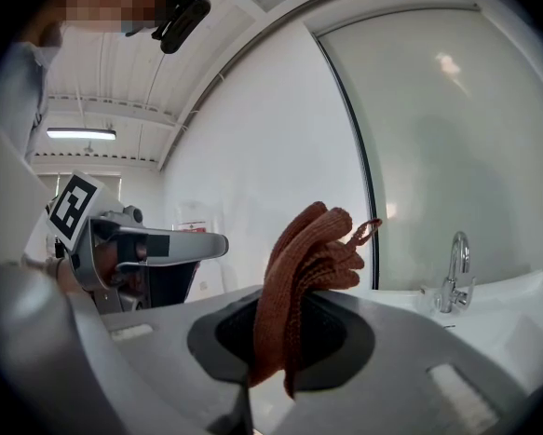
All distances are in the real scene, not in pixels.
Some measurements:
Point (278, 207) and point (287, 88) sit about 718 millimeters from each other.
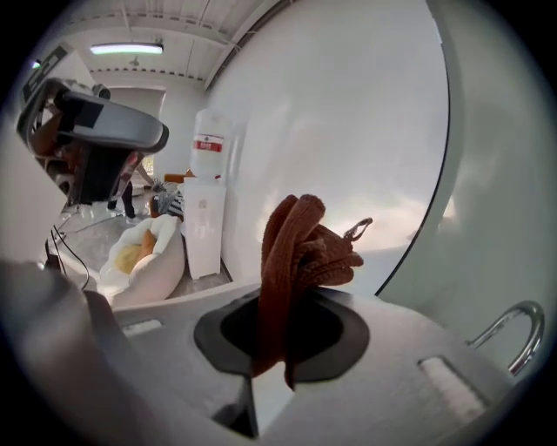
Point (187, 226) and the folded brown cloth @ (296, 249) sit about 995 millimeters from each other.
